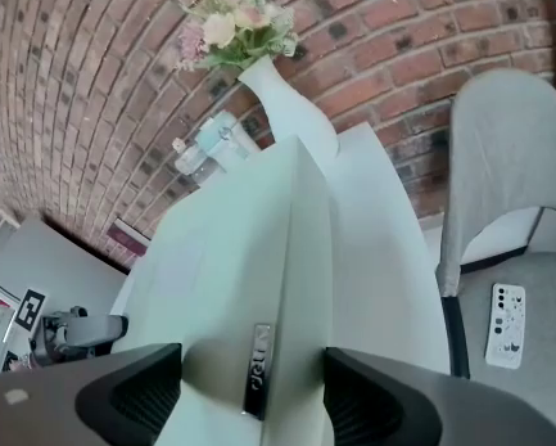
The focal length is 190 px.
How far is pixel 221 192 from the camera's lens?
0.135m

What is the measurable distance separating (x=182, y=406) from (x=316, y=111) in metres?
0.374

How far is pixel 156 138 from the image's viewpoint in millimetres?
459

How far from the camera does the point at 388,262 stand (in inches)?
7.22

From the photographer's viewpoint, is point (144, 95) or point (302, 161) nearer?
point (302, 161)

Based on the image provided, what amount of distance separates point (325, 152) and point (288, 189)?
0.254m

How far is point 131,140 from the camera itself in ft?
1.508

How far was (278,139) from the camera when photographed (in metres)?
0.337

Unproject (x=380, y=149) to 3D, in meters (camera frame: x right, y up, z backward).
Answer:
(0.161, 0.117, -0.290)

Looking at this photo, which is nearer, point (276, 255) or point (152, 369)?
point (152, 369)

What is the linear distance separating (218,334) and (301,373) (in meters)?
0.042

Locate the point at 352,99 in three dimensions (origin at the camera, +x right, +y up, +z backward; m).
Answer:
(0.156, 0.255, -0.369)

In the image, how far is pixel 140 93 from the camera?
36.6 centimetres

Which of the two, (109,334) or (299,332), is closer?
(299,332)

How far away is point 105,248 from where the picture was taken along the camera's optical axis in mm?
987

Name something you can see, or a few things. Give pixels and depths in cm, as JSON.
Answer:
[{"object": "folder", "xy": [249, 300], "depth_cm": 8.2}]

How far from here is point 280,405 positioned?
54mm
